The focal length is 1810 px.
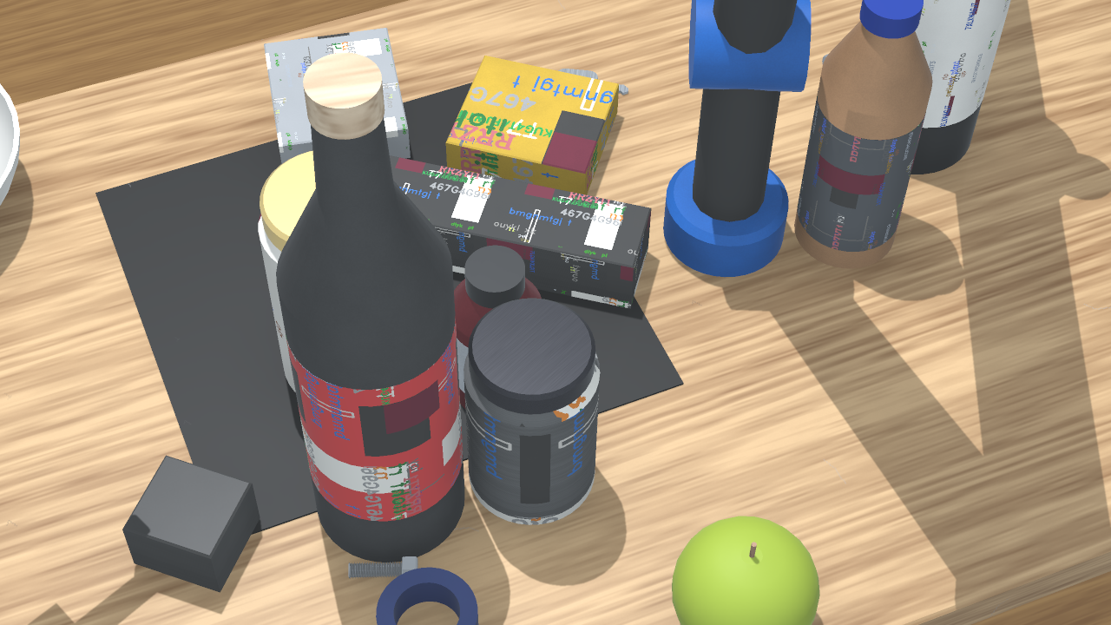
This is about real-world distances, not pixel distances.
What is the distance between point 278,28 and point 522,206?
1.47 m

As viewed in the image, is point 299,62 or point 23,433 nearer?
point 23,433

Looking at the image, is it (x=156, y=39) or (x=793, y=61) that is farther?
(x=156, y=39)

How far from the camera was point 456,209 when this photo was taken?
1.00 metres

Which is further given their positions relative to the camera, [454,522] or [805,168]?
[805,168]

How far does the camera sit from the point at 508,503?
90.0 centimetres

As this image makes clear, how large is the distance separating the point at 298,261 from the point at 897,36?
33.6cm

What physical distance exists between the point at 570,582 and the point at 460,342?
0.13 metres

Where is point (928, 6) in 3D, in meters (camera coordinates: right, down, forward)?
(0.199, -0.164, 0.968)

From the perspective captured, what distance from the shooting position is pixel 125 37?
2.38 meters

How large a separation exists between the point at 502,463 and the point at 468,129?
9.99 inches

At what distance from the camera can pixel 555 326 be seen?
85.4 centimetres

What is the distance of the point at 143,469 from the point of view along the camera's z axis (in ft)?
3.08

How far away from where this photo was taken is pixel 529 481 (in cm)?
88.0

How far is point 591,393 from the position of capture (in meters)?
0.85

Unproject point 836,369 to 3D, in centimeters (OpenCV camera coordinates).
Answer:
(15.2, 3.1, 98.3)

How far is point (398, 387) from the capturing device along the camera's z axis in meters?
0.79
